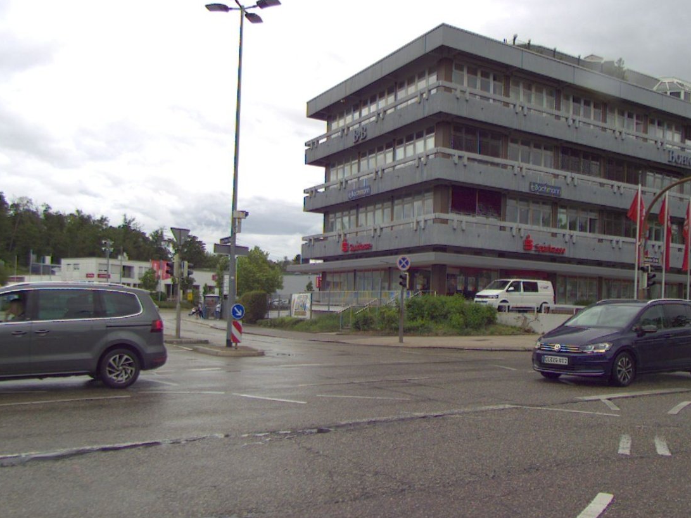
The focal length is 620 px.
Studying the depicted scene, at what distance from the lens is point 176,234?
2407cm

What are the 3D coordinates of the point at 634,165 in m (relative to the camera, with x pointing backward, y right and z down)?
(-50.20, 22.62, -6.98)

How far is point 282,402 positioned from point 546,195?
39.6m

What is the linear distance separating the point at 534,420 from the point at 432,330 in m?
22.6

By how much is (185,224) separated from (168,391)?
14.6 m

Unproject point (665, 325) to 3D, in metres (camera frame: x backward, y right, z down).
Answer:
(-12.48, 6.32, 1.26)

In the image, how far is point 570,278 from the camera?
46631 mm

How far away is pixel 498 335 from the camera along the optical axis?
87.1 ft

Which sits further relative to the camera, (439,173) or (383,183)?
(383,183)

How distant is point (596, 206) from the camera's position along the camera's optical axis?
47.7 m

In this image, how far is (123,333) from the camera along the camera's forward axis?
1044 centimetres

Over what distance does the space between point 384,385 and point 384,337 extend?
15201mm

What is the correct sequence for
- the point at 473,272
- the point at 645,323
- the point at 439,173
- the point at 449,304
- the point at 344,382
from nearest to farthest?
1. the point at 344,382
2. the point at 645,323
3. the point at 449,304
4. the point at 439,173
5. the point at 473,272

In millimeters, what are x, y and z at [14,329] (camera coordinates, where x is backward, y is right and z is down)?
(-9557, -5171, 1062)

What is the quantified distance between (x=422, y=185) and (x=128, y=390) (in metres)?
33.5

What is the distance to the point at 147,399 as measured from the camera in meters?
10.5

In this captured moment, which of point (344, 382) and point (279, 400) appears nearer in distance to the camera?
point (279, 400)

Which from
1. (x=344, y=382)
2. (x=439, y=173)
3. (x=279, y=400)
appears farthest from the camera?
(x=439, y=173)

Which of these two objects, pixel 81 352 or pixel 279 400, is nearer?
pixel 279 400

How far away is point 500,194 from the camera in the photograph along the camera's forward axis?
42.6 meters

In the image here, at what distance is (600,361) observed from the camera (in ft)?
39.4

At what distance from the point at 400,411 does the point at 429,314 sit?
963 inches

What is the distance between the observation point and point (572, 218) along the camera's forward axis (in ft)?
152
